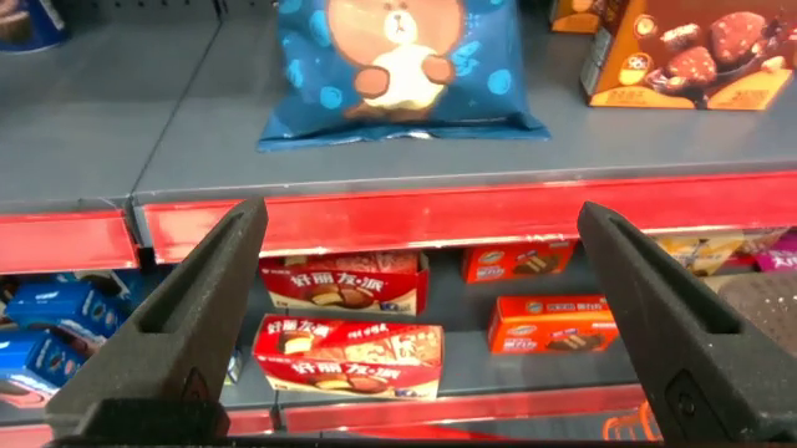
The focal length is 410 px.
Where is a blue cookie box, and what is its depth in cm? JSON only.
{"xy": [40, 362], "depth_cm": 46.9}
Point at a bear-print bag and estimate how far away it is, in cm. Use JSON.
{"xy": [405, 66], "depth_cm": 23.4}
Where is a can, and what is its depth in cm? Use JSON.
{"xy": [31, 23], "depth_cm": 36.6}
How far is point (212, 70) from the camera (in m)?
0.347
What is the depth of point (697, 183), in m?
0.256
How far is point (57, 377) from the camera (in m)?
0.491
